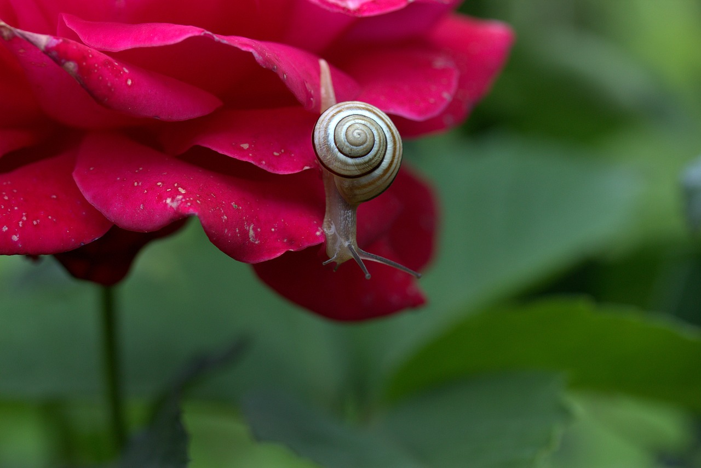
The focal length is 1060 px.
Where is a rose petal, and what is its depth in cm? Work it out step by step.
Pixel: (217, 57)
Endpoints: (65, 24), (356, 89)
Size in pixels = sqrt((356 - 65)^2 + (89 - 24)^2) = 298 px
Real size ≈ 5.7 cm
Depth = focal length * real size / size in pixels = 1060 * 5.7 / 298 = 20.3 cm
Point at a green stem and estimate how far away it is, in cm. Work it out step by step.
Pixel: (113, 369)
Endpoints: (105, 286), (118, 450)
Size in pixels = sqrt((118 - 105)^2 + (450 - 286)^2) = 165 px
Real size ≈ 4.0 cm
Depth = focal length * real size / size in pixels = 1060 * 4.0 / 165 = 25.7 cm
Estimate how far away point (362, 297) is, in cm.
22.9
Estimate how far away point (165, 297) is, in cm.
35.0
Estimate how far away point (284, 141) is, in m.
0.209
